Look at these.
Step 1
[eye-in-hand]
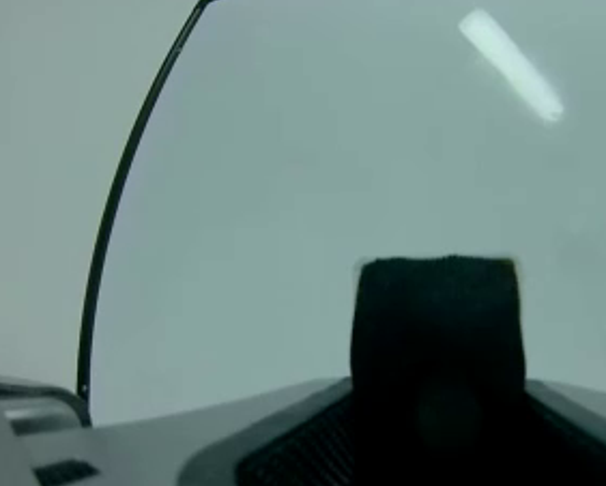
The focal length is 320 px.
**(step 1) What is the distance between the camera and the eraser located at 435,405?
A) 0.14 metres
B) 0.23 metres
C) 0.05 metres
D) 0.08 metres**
D

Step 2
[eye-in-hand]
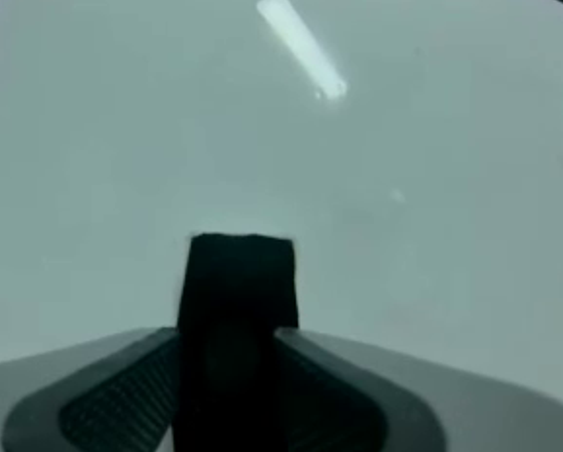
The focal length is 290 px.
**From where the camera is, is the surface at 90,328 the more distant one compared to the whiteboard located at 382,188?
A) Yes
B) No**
B

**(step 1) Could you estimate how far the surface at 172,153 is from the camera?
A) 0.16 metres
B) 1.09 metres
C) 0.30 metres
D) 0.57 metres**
C

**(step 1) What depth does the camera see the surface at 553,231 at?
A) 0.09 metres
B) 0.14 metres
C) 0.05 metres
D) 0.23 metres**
B

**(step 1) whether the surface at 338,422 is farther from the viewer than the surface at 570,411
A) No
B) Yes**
B

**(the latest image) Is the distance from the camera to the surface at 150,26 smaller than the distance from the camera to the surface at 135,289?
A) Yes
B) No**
B

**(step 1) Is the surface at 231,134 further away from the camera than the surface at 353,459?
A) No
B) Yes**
B

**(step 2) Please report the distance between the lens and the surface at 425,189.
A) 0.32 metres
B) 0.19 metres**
B

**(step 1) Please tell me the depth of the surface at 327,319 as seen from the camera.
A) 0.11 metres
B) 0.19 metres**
B

